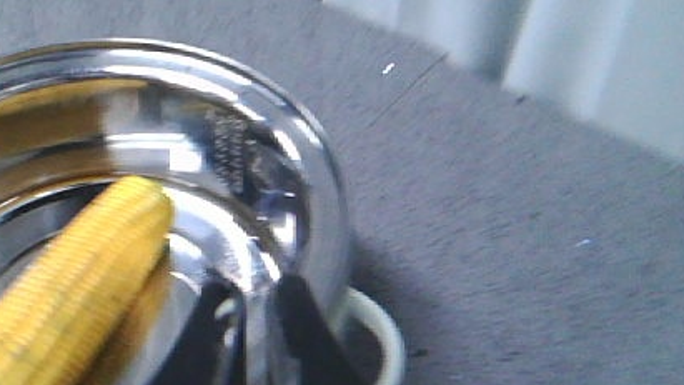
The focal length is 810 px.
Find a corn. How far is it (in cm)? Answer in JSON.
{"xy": [15, 369], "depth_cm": 33.1}
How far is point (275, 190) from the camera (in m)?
0.409
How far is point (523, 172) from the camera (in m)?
0.560
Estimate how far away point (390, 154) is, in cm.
57.4
